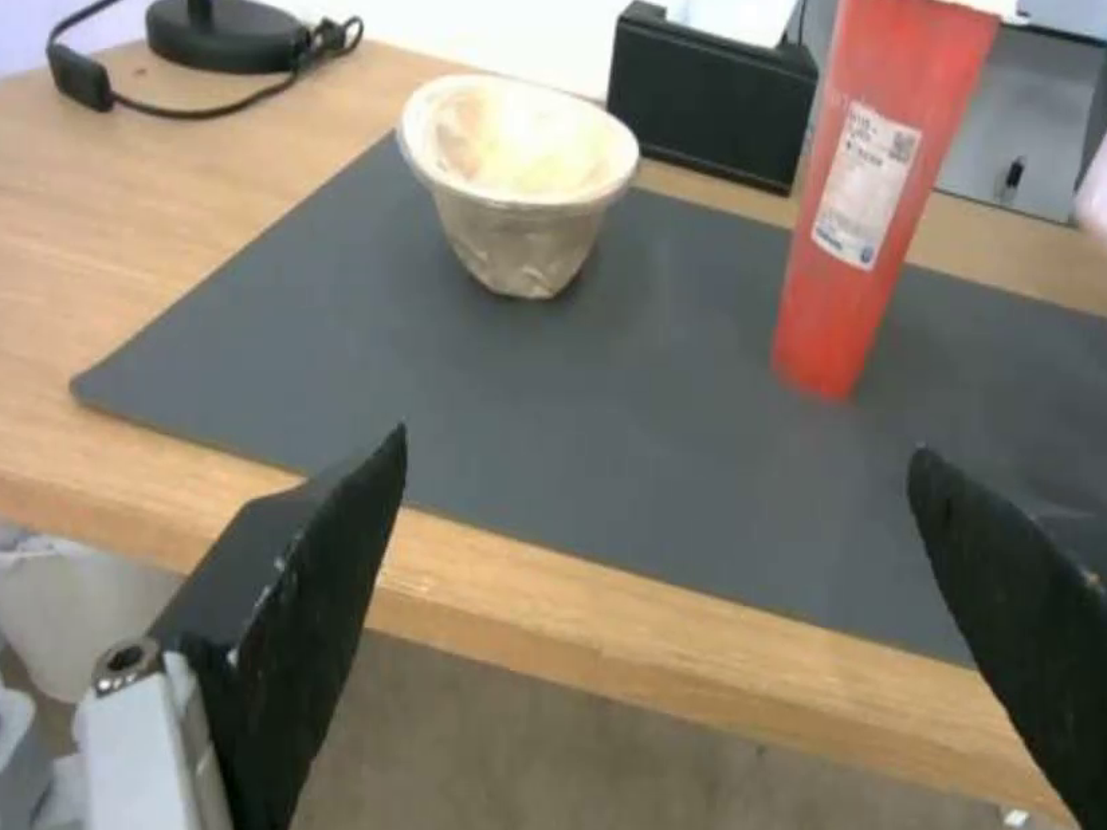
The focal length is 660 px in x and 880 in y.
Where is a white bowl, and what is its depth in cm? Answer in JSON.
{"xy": [523, 166], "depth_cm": 48.8}
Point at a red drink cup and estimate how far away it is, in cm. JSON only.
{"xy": [909, 48], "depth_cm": 30.7}
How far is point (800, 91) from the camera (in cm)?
61.8
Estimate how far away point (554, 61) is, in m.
0.80
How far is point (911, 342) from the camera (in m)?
0.48
